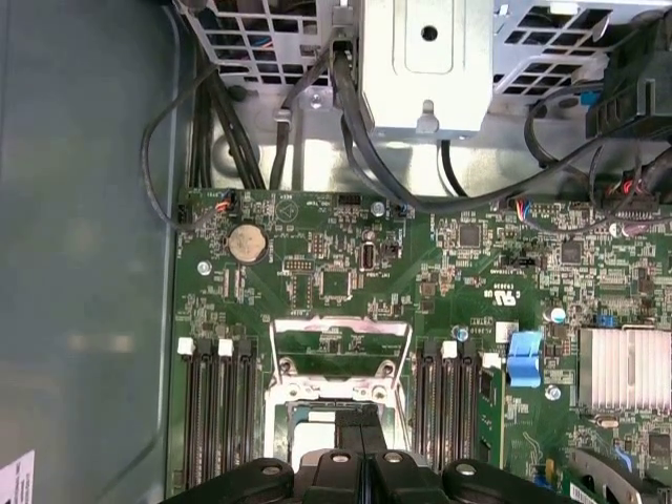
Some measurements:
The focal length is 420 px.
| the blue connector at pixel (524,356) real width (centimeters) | 2 |
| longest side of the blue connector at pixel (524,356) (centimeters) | 3 |
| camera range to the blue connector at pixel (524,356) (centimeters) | 23 |
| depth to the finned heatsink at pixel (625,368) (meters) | 0.22 |
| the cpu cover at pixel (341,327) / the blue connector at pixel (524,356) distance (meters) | 0.10 |
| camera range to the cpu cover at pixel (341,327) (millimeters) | 229 |
